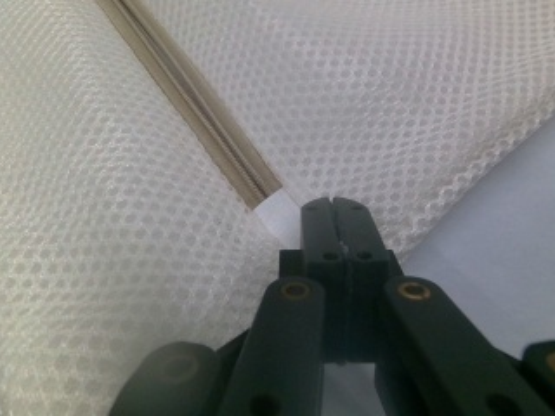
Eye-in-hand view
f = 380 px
Comparing the point at column 510, row 66 and the point at column 51, row 252, the more distant object is the point at column 510, row 66.
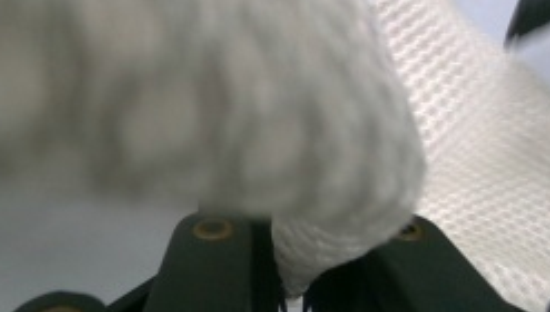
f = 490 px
Comparing the point at column 79, row 301 and the point at column 85, row 197, the more distant object is the point at column 85, row 197.
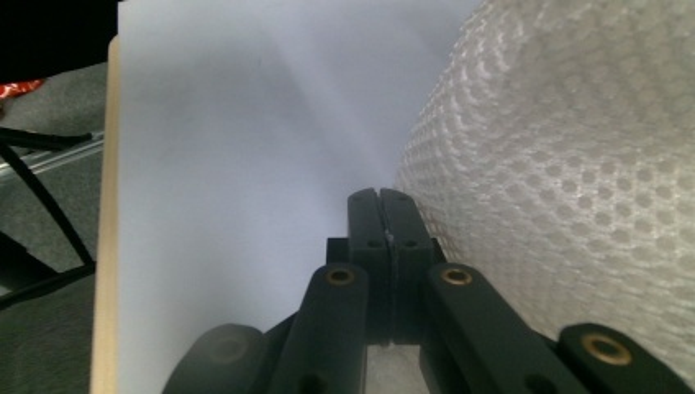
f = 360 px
Comparing the point at column 163, row 302 and the point at column 384, row 293, the more distant object is the point at column 163, row 302.
